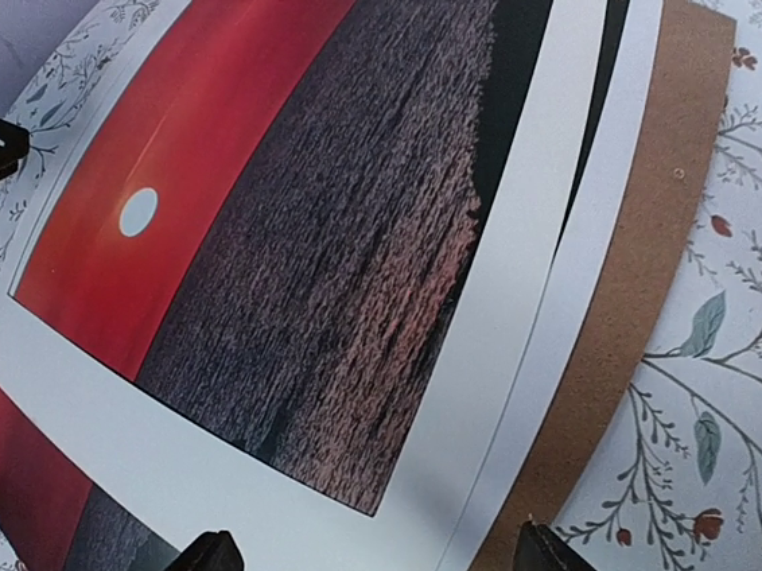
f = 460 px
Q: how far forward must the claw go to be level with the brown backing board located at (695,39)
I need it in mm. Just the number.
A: 123
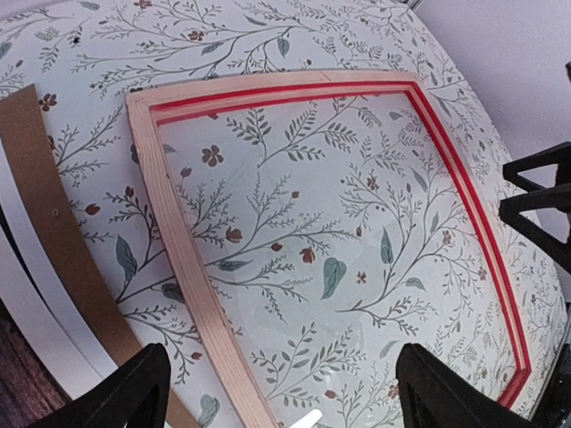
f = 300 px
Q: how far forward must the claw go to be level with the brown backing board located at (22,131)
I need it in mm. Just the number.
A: 103
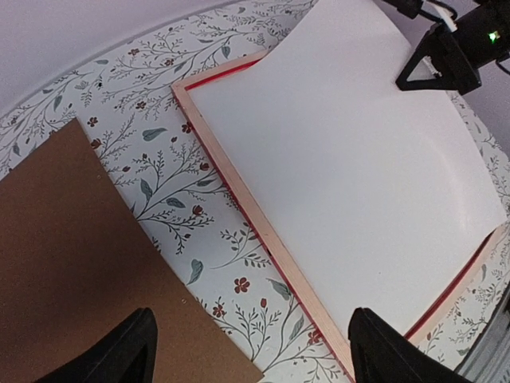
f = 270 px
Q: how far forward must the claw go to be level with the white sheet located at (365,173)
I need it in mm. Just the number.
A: 236
